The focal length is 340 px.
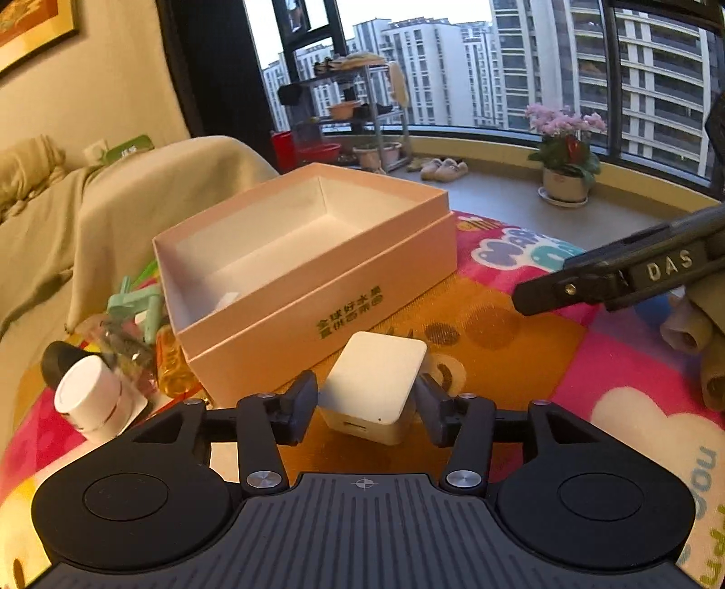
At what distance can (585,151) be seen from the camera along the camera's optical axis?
1.247 metres

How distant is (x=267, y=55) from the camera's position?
267.4cm

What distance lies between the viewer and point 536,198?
152.6 cm

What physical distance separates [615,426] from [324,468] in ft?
0.514

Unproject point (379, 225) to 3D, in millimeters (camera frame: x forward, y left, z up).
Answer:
(210, -11, 46)

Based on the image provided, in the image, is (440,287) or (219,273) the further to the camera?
(219,273)

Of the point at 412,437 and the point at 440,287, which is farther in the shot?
the point at 440,287

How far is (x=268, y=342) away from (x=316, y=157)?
8.816 feet

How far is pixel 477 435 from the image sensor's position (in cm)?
7.9

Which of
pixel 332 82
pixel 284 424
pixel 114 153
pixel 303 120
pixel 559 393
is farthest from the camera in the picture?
pixel 303 120

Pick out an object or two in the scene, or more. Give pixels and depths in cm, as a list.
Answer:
- colourful cartoon mat (521, 345): 19.5 cm
- mint-green clip (136, 308): 26.2 cm
- white cylindrical jar (93, 401): 16.5 cm
- open pale pink box (317, 277): 19.4 cm
- white charger (376, 385): 14.0 cm

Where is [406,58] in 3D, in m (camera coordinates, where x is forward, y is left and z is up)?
(2.051, -0.332, 1.799)

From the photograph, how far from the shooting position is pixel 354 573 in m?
0.037

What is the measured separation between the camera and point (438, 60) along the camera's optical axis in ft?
6.355

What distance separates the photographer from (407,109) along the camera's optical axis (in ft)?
7.251

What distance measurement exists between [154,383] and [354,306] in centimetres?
16.3

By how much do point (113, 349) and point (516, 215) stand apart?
1.577 meters

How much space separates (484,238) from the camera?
0.300m
